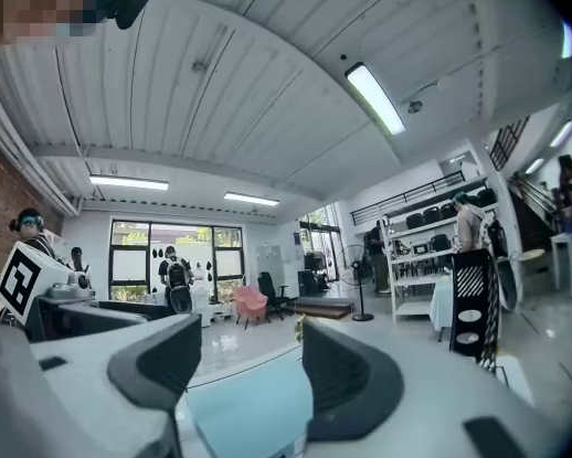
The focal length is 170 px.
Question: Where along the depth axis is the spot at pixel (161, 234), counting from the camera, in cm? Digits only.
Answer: 337.1

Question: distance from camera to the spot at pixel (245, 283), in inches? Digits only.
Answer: 182.0

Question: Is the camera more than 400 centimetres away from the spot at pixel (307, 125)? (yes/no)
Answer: no

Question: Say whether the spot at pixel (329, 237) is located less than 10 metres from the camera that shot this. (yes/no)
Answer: yes

